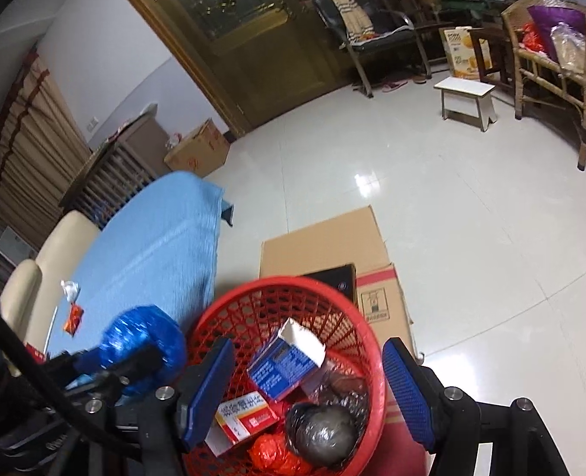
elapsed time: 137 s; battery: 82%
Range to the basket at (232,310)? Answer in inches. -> 12.0
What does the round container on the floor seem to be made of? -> Red plastic.
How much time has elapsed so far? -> The elapsed time is 137 s.
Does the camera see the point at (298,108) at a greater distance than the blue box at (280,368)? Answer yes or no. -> Yes
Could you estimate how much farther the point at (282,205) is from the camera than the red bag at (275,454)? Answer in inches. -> 47.6
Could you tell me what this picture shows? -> A black two-fingered gripper holds a blue object near a red basket of packaged items, in a room with a pale tiled floor, a covered bed or sofa, and some chairs.
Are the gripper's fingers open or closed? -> Open, spread wide apart.
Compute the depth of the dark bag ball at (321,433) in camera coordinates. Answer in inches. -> 6.4
